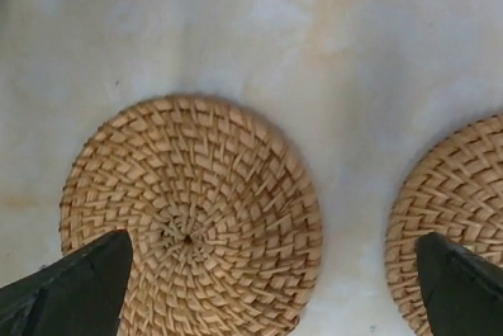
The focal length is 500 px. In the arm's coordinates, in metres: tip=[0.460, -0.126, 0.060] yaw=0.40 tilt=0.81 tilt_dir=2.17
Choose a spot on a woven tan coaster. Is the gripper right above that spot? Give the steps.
Woven tan coaster: pixel (207, 187)
Where the gripper would land: (293, 228)
Gap right in the picture ≈ -0.033 m
Gap up in the picture ≈ 0.015 m
Picture right, in the arm's axes = (cos(yaw), sin(yaw)) = (cos(0.40), sin(0.40)) = (0.921, 0.389)
Picture up, in the arm's axes = (-sin(yaw), cos(yaw)) = (-0.389, 0.921)
Move = gap right × picture right + gap up × picture up = -0.033 × (0.921, 0.389) + 0.015 × (-0.389, 0.921) = (-0.036, 0.001) m
New position = tip + move = (0.460, -0.126) + (-0.036, 0.001) = (0.424, -0.125) m
Distance to move = √((-0.036)² + 0.001²) = 0.036 m
Lined up (within 0.02 m)? 0.036 ≥ 0.02, so no
